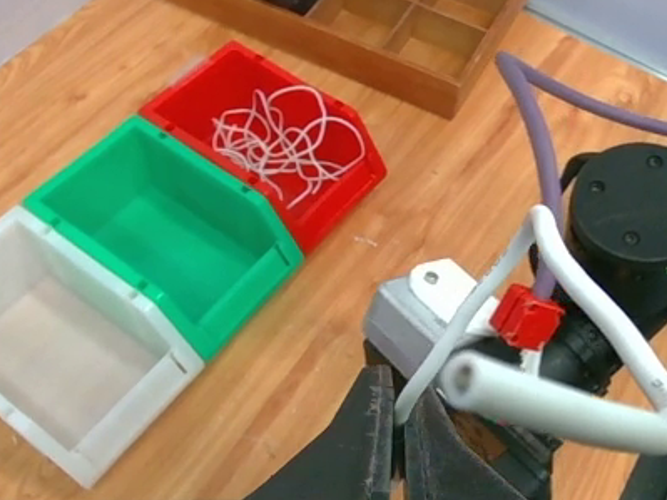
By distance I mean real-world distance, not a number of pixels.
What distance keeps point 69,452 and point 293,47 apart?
466 millimetres

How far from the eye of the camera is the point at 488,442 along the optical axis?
11.69 inches

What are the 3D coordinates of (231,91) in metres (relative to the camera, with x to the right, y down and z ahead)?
(-0.092, -0.146, 0.693)

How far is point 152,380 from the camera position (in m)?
0.532

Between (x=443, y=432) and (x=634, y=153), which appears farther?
(x=634, y=153)

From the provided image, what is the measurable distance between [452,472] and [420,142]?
652mm

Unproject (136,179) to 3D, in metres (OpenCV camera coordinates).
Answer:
(-0.171, -0.060, 0.656)

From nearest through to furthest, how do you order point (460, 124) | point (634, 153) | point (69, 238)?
point (634, 153) < point (69, 238) < point (460, 124)

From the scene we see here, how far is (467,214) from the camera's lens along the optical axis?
2.216ft

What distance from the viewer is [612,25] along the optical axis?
2.862 feet

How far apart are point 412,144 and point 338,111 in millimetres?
112

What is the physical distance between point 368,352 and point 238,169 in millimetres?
299

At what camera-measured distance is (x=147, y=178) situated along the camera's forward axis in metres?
0.664

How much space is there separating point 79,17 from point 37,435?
492 millimetres

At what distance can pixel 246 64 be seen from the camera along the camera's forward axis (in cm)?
67.5

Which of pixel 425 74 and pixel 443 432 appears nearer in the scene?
pixel 443 432

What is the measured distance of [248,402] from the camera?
0.569 metres

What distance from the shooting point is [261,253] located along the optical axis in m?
0.626

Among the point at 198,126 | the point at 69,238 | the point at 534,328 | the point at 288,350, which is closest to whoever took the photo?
the point at 534,328

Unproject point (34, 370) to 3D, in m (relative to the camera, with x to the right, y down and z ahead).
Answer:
(-0.231, 0.095, 0.579)

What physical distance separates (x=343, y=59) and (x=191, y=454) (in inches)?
16.55

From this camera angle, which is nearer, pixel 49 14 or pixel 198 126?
pixel 198 126

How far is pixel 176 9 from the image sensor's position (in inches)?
32.17
